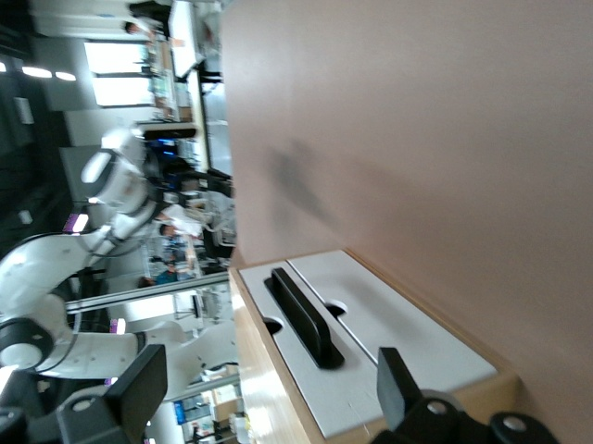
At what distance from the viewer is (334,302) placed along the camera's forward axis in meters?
0.46

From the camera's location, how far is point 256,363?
1.441 ft

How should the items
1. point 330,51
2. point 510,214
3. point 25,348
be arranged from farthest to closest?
point 25,348 → point 330,51 → point 510,214

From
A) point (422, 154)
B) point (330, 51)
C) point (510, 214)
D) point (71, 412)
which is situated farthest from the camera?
point (330, 51)

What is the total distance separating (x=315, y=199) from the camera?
2.372 ft

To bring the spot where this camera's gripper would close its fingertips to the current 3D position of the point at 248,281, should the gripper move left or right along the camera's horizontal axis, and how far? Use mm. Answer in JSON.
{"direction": "left", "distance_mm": 61}

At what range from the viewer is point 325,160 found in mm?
654

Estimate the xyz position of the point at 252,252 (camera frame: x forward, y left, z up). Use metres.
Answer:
(1.373, 0.177, -0.109)

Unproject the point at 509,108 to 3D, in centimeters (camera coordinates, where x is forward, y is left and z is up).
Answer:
(30.1, -17.8, 9.7)

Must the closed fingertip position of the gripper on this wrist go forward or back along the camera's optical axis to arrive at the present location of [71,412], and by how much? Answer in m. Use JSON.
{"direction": "back", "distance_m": 0.062}

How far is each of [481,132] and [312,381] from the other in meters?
0.28

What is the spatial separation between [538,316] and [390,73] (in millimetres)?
313

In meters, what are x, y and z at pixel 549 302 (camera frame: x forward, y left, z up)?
(0.294, -0.208, -0.065)

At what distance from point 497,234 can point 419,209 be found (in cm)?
10.9

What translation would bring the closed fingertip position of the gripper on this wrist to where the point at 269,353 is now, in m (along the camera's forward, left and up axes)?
(0.204, 0.020, -0.075)

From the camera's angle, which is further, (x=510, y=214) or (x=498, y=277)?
(x=498, y=277)

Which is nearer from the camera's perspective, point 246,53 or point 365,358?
point 365,358

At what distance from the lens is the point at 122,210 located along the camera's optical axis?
2.479 feet

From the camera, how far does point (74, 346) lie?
2.813 ft

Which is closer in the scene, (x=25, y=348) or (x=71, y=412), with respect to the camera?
(x=71, y=412)

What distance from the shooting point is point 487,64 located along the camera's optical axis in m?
0.31

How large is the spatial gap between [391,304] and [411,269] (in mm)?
55

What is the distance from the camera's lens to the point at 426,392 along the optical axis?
313mm

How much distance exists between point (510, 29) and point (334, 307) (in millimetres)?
337

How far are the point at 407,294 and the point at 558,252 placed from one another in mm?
216

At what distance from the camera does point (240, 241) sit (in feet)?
5.25

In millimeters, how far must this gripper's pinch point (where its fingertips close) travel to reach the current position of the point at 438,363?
244
